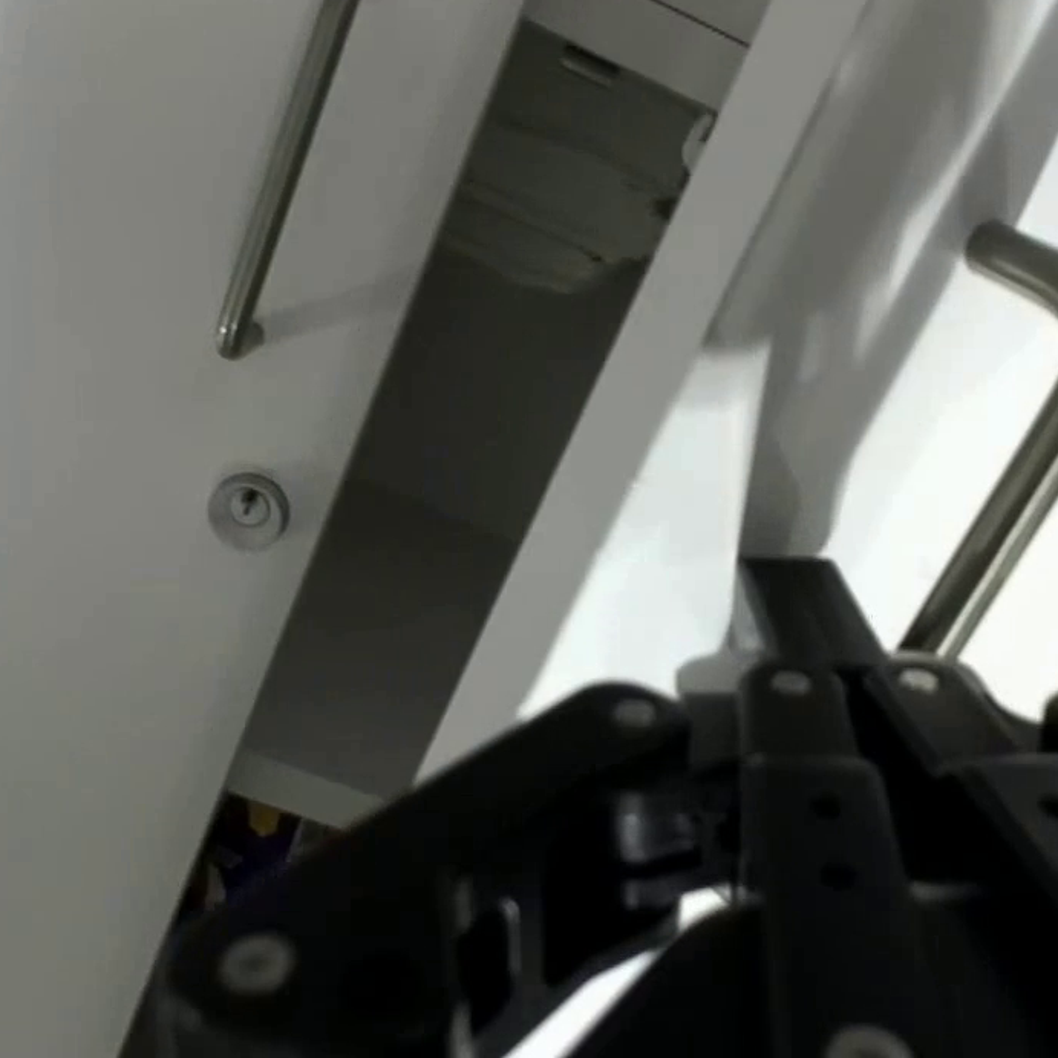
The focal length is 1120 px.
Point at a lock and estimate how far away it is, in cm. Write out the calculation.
Location: (247, 501)
Edge pixels: (208, 511), (288, 511)
Apparent span = 288 - 208 = 80 px
Actual span: about 2.4 cm
Depth = focal length * actual span / apparent span = 1120 * 2.4 / 80 = 33.6 cm
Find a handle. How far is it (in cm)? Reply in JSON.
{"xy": [1009, 256], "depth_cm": 15.9}
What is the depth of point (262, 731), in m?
0.380
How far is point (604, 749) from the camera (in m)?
0.113
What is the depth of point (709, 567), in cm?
17.1
